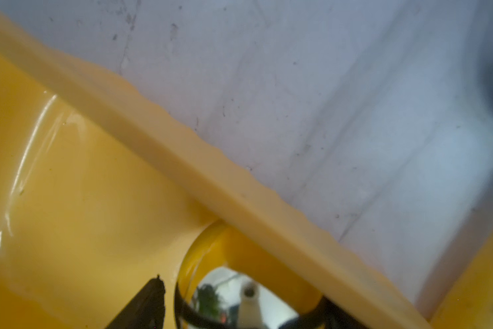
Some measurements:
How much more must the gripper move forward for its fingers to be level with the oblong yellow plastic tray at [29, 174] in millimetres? 44 millimetres or so.
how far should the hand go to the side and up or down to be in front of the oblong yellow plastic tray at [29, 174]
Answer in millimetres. Go 117 millimetres to the left and 28 millimetres up.
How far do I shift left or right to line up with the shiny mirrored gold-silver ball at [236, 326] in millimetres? I'd say 2 millimetres to the left.
